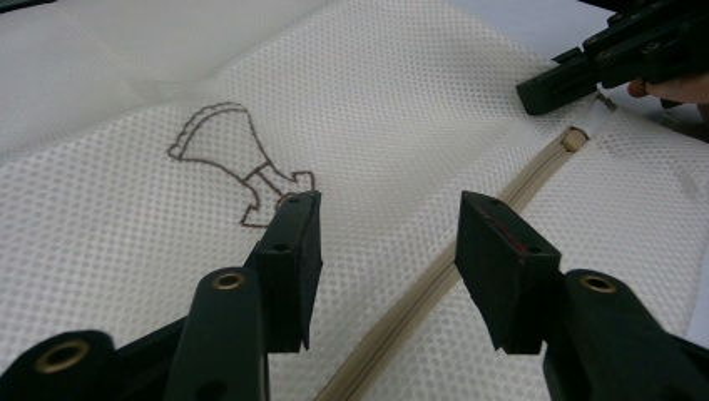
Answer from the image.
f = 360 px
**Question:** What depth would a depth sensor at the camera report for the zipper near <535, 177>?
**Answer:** The zipper near <535, 177> sits about 20.8 cm away.

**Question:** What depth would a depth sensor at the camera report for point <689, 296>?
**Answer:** Point <689, 296> sits about 16.9 cm away.

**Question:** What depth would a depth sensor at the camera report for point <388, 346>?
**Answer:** Point <388, 346> sits about 14.5 cm away.

